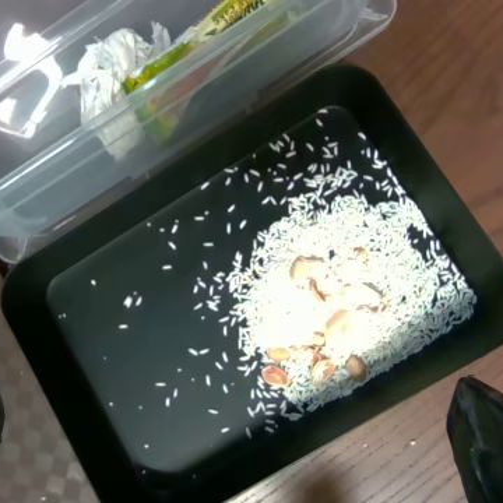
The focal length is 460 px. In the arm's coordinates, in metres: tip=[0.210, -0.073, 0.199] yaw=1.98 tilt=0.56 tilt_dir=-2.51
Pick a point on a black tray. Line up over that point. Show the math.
Black tray: at (140, 350)
Spot straight below the gripper: (263, 338)
Offset right in the image ≈ -0.084 m
Offset up in the image ≈ -0.009 m
Image right, in the arm's axes = (cos(yaw), sin(yaw)) = (cos(1.98), sin(1.98)) = (-0.398, 0.917)
Image up, in the arm's axes = (-sin(yaw), cos(yaw)) = (-0.917, -0.398)
Move = offset right · image right + offset up · image up = -0.084 · (-0.398, 0.917) + (-0.009) · (-0.917, -0.398) = (0.042, -0.073) m
New position = tip + move = (0.210, -0.073) + (0.042, -0.073) = (0.252, -0.146) m
Length of the move = √(0.042² + (-0.073)²) = 0.084 m
Lined up to begin with (within 0.02 m)? 0.084 ≥ 0.02, so no
